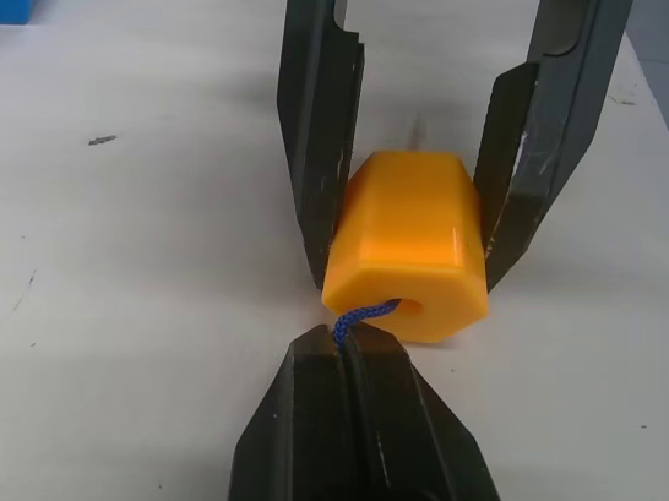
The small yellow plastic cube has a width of 3.0 centimetres.
